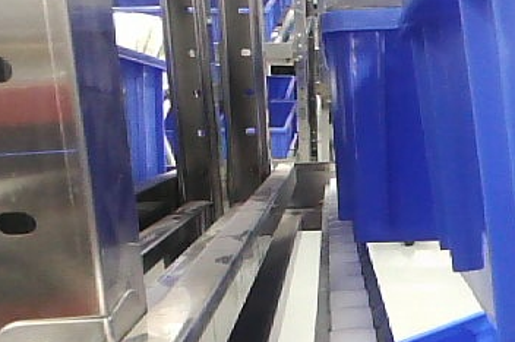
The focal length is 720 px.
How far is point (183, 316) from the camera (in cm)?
29.3
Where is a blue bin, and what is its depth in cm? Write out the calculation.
Location: (384, 180)
Edge pixels: (359, 11), (390, 240)
Size in pixels = sqrt((390 - 359)^2 + (240 - 11)^2) = 231 px
Real size: about 17.2 cm
Distance from the camera = focal length * real size / size in pixels = 720 * 17.2 / 231 = 53.6 cm
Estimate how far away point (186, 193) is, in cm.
84.6
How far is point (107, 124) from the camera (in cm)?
25.7
